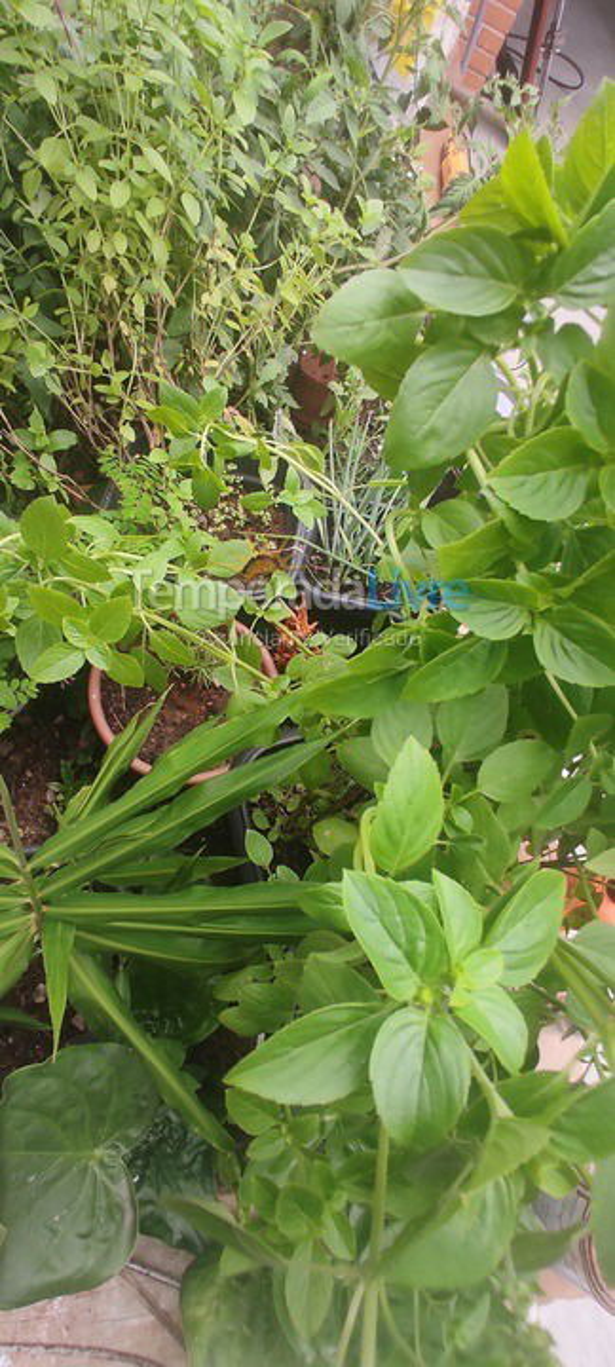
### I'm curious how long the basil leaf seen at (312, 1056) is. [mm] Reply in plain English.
Measured along its longest side, the basil leaf seen at (312, 1056) is about 82 mm.

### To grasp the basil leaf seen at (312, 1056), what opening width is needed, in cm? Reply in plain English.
The basil leaf seen at (312, 1056) is approximately 4.5 cm in width.

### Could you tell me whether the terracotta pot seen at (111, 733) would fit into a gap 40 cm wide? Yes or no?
Yes.

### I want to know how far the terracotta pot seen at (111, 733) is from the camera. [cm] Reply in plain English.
The depth of the terracotta pot seen at (111, 733) is 123.9 cm.

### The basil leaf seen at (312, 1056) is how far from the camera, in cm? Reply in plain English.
The basil leaf seen at (312, 1056) is at a depth of 56.3 cm.

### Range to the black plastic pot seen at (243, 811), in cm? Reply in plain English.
Along the camera's viewing axis, the black plastic pot seen at (243, 811) is 114.9 cm out.

